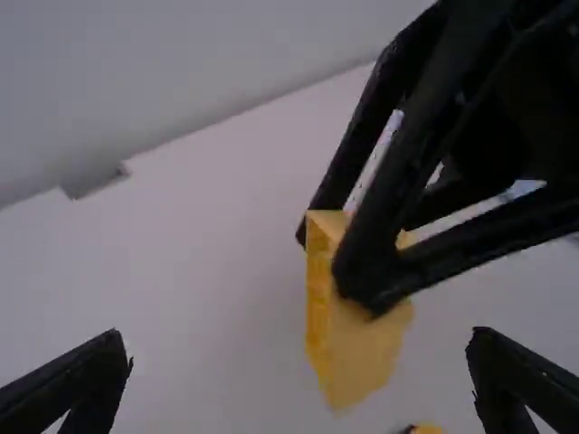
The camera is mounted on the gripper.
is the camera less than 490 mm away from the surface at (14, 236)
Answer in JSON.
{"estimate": true}
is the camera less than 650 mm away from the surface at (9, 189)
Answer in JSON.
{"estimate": true}
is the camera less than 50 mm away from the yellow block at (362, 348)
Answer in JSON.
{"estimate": false}
